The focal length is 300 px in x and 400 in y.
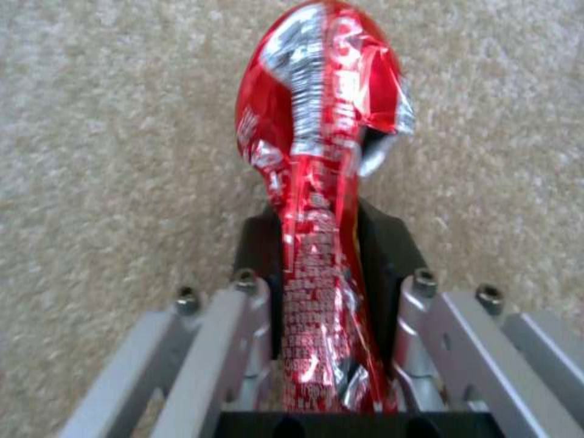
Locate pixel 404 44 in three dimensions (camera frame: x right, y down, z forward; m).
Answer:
(0.061, -0.072, 0.160)

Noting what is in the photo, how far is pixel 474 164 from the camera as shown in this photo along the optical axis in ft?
0.464

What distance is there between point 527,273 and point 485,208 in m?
0.027

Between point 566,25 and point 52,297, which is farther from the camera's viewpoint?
point 566,25

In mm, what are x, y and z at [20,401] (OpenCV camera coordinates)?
(-107, 54, 117)

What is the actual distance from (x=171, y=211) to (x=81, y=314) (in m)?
0.049

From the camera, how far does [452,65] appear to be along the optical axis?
0.154 metres

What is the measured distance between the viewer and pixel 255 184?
0.144 meters

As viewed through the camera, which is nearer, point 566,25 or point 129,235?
point 129,235

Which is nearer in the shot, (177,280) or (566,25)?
(177,280)

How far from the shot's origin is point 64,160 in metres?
0.140

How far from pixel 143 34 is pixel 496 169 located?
0.188 meters

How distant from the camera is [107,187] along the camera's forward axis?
0.453ft

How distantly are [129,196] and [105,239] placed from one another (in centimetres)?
1.8

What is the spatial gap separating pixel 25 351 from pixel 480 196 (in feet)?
0.671

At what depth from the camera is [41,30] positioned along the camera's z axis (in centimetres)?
15.7

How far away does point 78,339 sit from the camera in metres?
0.122

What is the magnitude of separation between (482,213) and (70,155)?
0.642 feet

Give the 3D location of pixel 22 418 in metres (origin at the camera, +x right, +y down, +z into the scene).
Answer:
(-0.105, 0.058, 0.115)

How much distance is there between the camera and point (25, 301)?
0.125m

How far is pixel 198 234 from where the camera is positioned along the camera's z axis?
0.442 feet
